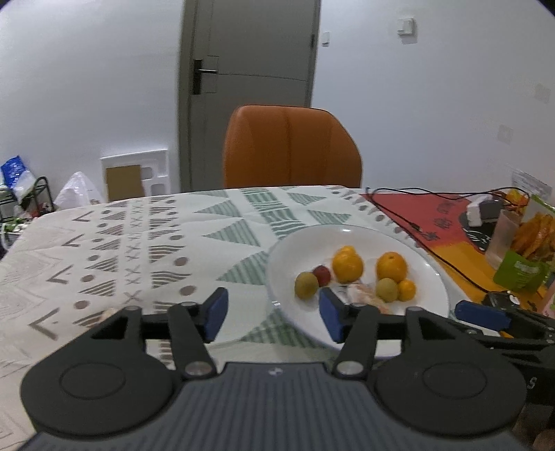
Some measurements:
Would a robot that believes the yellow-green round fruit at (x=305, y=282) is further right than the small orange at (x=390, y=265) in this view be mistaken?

yes

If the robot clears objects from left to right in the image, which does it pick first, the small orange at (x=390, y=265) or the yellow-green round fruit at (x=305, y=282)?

the yellow-green round fruit

